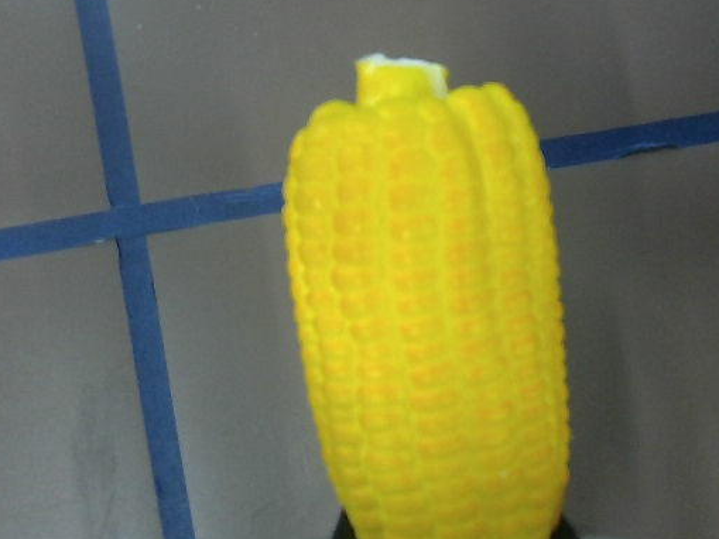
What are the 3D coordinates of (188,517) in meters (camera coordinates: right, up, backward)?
(-0.055, -0.081, -0.216)

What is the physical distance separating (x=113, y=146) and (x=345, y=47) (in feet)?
0.27

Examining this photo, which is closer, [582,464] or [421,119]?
[421,119]

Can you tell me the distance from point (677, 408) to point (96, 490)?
192 millimetres

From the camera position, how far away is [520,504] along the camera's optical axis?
4.25 inches

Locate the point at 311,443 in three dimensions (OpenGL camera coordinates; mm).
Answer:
(-16, -57, -214)

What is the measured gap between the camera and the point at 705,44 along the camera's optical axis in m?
0.21

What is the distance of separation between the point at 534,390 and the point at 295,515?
132mm

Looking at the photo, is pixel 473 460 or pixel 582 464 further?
pixel 582 464

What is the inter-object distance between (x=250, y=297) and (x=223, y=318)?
0.01 m

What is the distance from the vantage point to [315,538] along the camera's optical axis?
0.704 feet

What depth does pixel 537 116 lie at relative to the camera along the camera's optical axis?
212 mm

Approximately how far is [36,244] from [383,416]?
0.513ft

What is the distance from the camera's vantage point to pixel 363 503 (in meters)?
0.11

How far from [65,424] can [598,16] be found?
21.8 centimetres

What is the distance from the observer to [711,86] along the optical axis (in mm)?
211

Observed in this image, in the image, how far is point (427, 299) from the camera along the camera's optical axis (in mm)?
106

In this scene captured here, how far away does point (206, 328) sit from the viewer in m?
0.21

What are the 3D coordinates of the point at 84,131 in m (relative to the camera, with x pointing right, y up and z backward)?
(-0.088, 0.044, -0.216)

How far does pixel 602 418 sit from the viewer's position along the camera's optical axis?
212 mm

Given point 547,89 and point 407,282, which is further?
point 547,89
